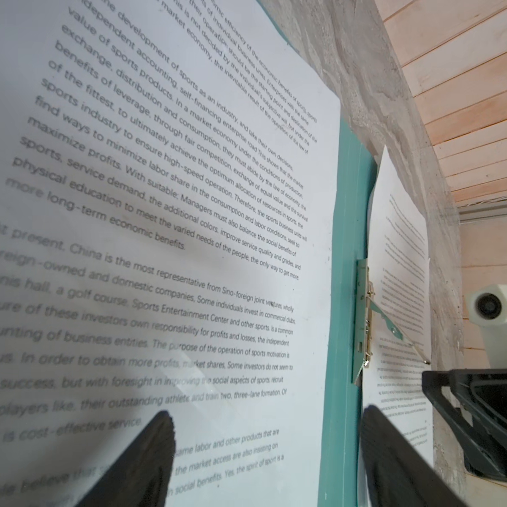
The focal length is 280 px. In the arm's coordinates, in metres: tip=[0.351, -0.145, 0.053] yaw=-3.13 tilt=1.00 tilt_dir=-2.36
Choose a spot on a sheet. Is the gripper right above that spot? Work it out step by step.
Sheet: pixel (104, 145)
Where the gripper would land: (194, 400)
Error right in the picture ≈ -0.043 m
Error up in the picture ≈ 0.089 m
Picture right, in the arm's axes = (cos(yaw), sin(yaw)) = (cos(-3.13), sin(-3.13)) = (-1.000, -0.012)
Picture up, in the arm's axes = (-sin(yaw), cos(yaw)) = (0.012, -1.000)
Move = error right * picture right + error up * picture up = -0.043 * (-1.000, -0.012) + 0.089 * (0.012, -1.000) = (0.044, -0.088) m
Target = tip + move = (0.351, -0.145) + (0.044, -0.088) = (0.395, -0.233) m
Length of the move = sqrt(0.044^2 + (-0.088)^2) = 0.098 m
Lined up (within 0.02 m)? 0.098 >= 0.02, so no
